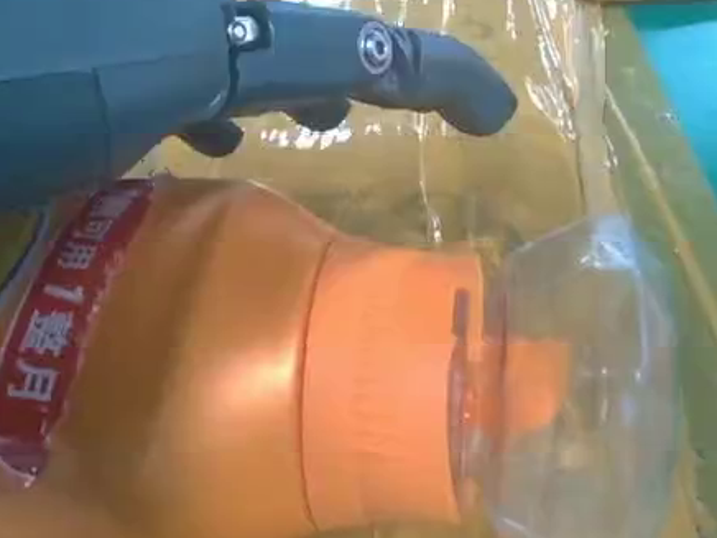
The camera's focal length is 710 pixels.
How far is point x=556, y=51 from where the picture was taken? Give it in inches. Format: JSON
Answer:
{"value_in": 10.1}
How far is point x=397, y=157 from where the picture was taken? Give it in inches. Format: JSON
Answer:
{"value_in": 9.1}
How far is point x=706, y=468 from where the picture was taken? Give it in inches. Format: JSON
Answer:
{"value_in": 5.7}
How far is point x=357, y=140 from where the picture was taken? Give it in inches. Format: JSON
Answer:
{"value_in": 9.5}
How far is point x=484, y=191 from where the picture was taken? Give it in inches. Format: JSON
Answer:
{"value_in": 8.4}
